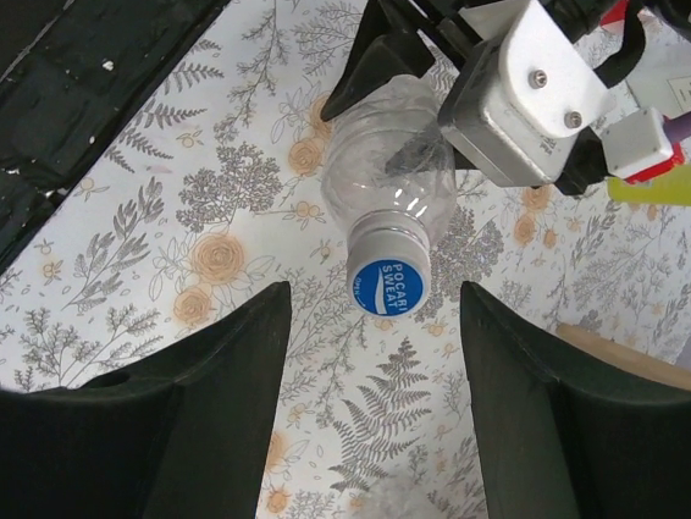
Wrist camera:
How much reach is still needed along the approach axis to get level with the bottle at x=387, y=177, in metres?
The gripper's remaining advance to be level with the bottle at x=387, y=177 is 0.058 metres.
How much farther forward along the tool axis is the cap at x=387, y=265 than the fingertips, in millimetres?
The forward offset of the cap at x=387, y=265 from the gripper's fingertips along the approach axis is 13 millimetres.
